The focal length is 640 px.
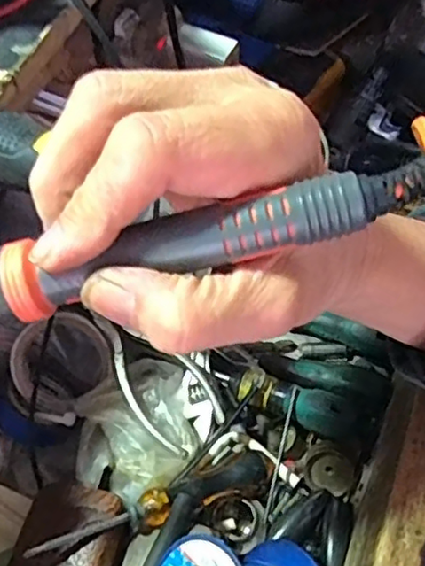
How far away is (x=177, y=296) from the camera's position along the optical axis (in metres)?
0.185

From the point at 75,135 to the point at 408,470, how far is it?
20.8 centimetres

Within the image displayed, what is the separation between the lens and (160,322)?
185 mm

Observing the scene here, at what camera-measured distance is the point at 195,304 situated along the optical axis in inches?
7.30

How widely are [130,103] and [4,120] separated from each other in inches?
3.68

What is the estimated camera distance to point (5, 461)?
14.71 inches

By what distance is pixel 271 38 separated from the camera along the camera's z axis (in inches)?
29.30

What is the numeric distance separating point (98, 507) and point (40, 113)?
242 mm

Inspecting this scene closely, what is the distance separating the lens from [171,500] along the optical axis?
0.344 m

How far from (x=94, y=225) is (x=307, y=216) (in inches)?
2.46

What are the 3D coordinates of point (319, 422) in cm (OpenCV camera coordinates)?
(6.3, 8.3, 37.5)

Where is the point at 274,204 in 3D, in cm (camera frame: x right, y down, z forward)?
(1.9, -2.4, 19.0)

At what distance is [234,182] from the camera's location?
0.618 ft

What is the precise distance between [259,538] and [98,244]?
0.237 m

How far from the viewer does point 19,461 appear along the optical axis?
377 mm

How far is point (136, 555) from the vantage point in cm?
34.1

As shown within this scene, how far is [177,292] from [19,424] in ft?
0.746

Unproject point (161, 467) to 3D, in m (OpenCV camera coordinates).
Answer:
(-0.029, 0.104, 0.360)
